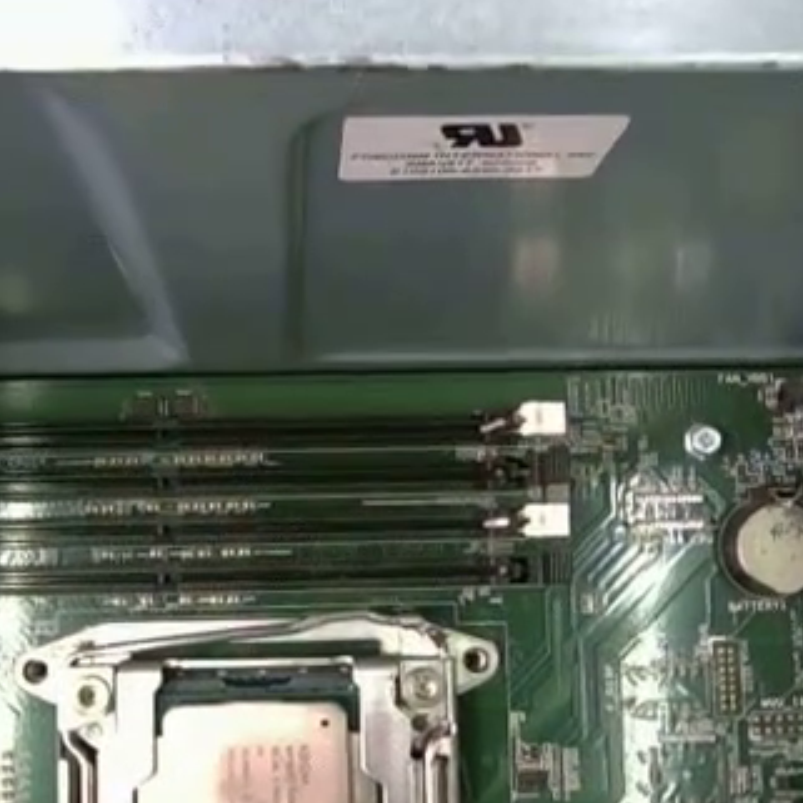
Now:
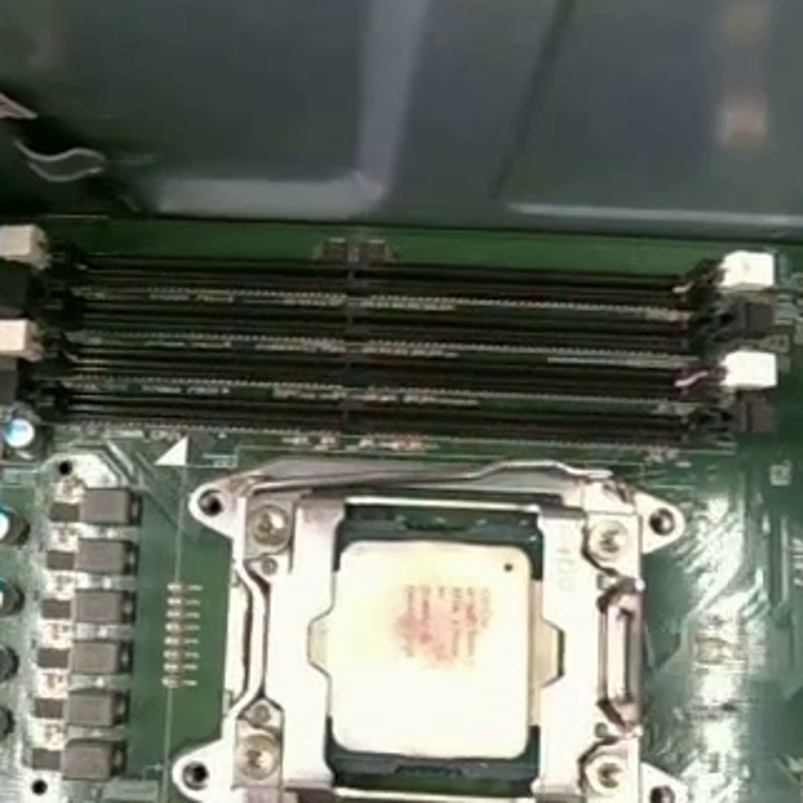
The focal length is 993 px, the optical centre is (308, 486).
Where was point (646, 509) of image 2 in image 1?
[460, 649]
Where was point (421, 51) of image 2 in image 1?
[170, 278]
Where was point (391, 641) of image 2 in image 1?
[215, 802]
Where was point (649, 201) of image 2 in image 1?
[447, 347]
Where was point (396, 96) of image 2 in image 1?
[163, 300]
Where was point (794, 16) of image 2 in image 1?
[523, 248]
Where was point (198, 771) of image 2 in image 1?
out of view
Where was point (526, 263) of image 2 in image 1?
[335, 408]
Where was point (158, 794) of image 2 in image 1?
out of view
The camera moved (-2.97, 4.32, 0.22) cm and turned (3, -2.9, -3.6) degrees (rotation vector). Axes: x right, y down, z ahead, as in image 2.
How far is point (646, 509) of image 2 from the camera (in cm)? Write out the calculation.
In image 1: (460, 649)
Lens distortion: small
With the camera's turn undone = (460, 649) rotated by (-3, 2.9, 3.6) degrees = (501, 716)
Parallax in y = 716 - 509 = 207 px
Pixels from centre = 716 - 486 = 230 px
Depth = (focal length * move down - pixels from centre * move ahead) / parallax = (993 * 4.32 - 230 * 0.22) / 207 = (4289.76 - 50.6) / 207 = 4239.16 / 207 = 20.5 cm
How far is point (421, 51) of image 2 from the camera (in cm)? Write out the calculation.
In image 1: (170, 278)
Lens distortion: small
With the camera's turn undone = (170, 278) rotated by (-3, 2.9, 3.6) degrees = (233, 326)
Parallax in y = 326 - 51 = 275 px
Pixels from centre = 326 - 486 = -160 px
Depth = (focal length * move down - pixels from centre * move ahead) / parallax = (993 * 4.32 - (-160) * 0.22) / 275 = (4289.76 - (-35.2)) / 275 = 4324.96 / 275 = 15.7 cm
